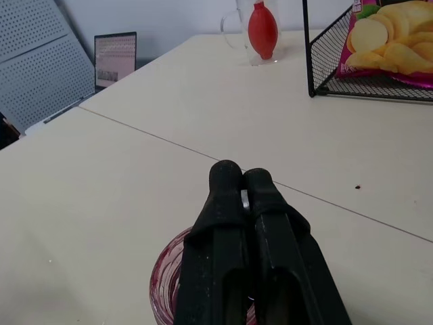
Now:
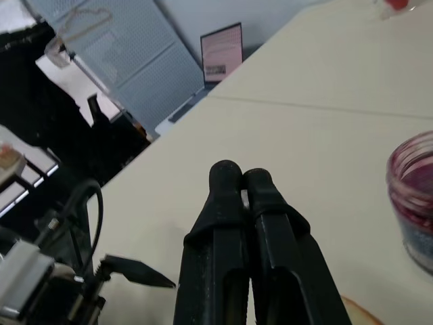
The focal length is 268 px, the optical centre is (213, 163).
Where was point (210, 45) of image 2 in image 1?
[104, 47]
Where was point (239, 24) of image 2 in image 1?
[135, 33]
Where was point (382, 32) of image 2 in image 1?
[249, 76]
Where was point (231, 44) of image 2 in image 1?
[125, 52]
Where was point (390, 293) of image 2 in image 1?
out of view
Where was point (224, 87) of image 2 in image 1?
[99, 99]
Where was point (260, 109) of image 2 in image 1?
[124, 133]
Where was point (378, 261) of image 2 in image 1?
out of view
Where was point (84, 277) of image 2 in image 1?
out of view
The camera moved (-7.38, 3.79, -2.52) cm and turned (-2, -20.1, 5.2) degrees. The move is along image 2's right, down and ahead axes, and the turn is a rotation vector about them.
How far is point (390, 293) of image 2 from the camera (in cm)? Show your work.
Match in image 1: out of view, so can't triangulate
Depth: about 17.0 cm
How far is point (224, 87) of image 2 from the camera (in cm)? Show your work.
Match in image 1: (99, 99)
Lens distortion: small
With the camera's turn undone = (99, 99) rotated by (2, 20.1, -5.2) degrees = (193, 100)
Shift in x = 193 - 224 = -31 px
Pixels from centre = 193 - 213 = -20 px
Depth = (focal length * move right - pixels from centre * move ahead) / shift = (268 * (-7.38) - (-20) * (-2.52)) / (-31) = (-1977.84 - 50.4) / (-31) = -2028.24 / (-31) = 65.4 cm
